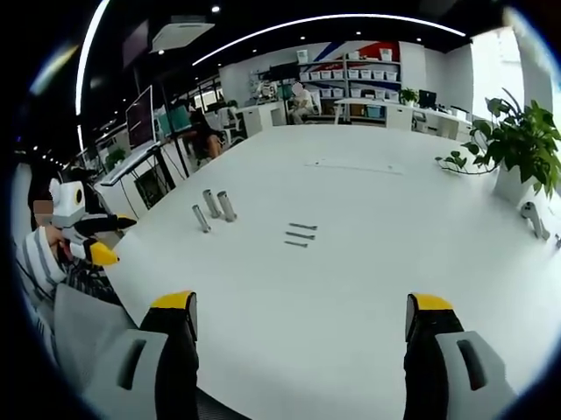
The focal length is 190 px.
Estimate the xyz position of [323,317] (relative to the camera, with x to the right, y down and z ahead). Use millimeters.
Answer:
(37, 126, 198)

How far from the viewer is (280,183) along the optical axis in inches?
18.63

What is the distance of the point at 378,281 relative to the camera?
8.76 inches

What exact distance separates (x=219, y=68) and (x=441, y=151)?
274.55 inches

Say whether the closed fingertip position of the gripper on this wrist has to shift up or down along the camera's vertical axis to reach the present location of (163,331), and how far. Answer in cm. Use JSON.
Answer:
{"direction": "up", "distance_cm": 2.3}

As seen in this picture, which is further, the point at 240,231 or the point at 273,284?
the point at 240,231

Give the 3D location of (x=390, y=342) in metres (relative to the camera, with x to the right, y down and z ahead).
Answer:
(0.112, 0.148, 0.152)

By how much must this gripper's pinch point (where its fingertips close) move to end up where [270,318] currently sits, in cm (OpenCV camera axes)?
(-3.2, 7.0, 7.9)

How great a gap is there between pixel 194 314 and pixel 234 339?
6.62 inches

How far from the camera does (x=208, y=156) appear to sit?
2.117 m

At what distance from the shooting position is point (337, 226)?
1.050ft

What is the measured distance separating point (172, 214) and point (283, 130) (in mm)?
771

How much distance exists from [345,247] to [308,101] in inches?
173.42

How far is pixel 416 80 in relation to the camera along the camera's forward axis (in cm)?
312.6

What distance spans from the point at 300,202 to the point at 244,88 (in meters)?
6.324

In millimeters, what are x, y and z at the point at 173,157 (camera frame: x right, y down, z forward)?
(-1359, -636, 1722)

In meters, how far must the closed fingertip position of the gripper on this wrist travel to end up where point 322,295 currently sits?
0.111

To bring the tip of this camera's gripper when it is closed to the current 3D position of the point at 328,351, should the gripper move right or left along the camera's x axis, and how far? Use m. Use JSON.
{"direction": "right", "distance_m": 0.036}

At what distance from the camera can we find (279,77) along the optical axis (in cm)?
318.1

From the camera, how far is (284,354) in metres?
0.165

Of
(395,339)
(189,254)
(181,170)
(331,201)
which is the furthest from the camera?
(181,170)

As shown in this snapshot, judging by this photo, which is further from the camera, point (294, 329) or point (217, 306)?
point (217, 306)

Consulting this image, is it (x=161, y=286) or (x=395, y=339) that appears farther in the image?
(x=161, y=286)

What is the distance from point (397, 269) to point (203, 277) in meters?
0.300

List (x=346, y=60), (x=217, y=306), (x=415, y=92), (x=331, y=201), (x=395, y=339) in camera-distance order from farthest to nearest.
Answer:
1. (x=346, y=60)
2. (x=415, y=92)
3. (x=331, y=201)
4. (x=217, y=306)
5. (x=395, y=339)

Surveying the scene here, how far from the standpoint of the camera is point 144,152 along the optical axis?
48.4 centimetres

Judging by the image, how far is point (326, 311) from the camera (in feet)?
0.668
